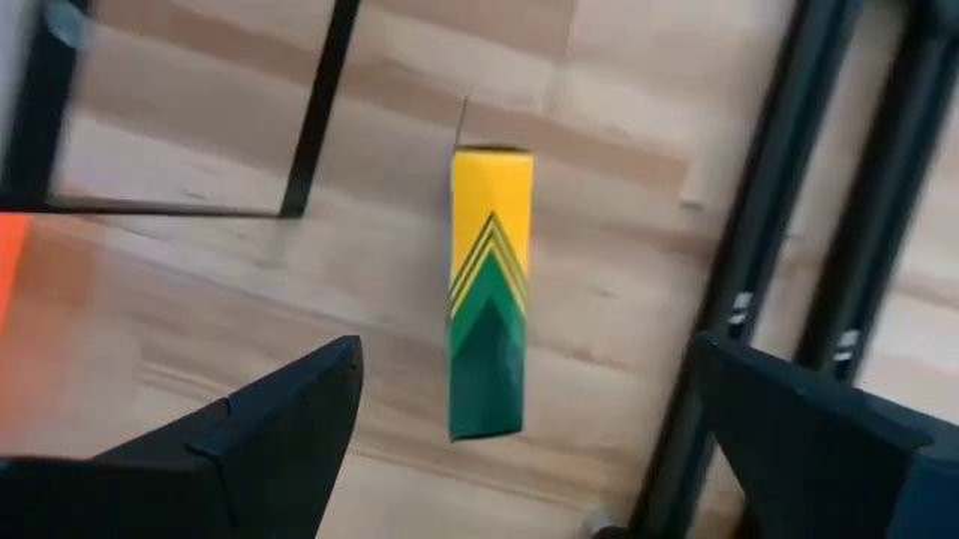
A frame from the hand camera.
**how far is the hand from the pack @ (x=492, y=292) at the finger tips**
62 mm.

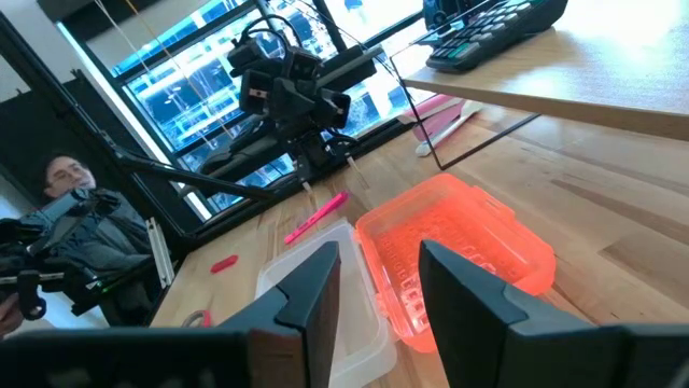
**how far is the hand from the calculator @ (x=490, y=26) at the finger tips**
327 mm.

